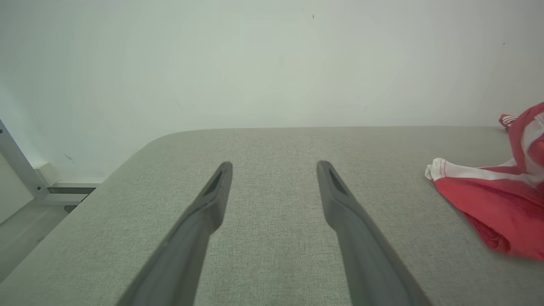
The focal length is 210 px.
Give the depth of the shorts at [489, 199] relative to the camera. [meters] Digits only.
0.22
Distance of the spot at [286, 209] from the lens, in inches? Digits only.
10
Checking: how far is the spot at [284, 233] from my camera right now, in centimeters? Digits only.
24
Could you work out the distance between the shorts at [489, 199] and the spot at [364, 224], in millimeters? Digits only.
264
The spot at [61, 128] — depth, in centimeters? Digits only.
70
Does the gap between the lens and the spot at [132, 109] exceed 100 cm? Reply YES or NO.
NO.
